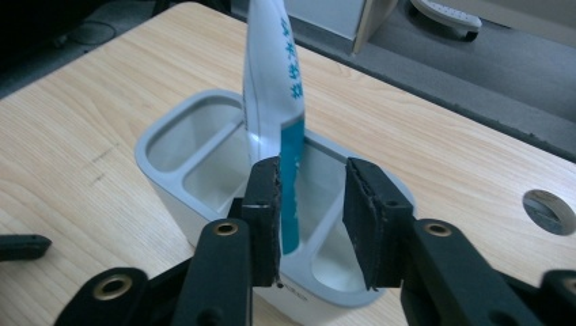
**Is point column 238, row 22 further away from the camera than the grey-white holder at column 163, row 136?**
Yes.

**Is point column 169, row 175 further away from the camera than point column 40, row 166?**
No.

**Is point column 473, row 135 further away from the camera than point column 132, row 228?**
Yes.

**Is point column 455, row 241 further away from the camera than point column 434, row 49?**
No.

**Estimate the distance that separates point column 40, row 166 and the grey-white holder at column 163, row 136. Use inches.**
Close to 7.5 inches.

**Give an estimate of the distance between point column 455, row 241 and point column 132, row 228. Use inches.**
It's about 10.1 inches.

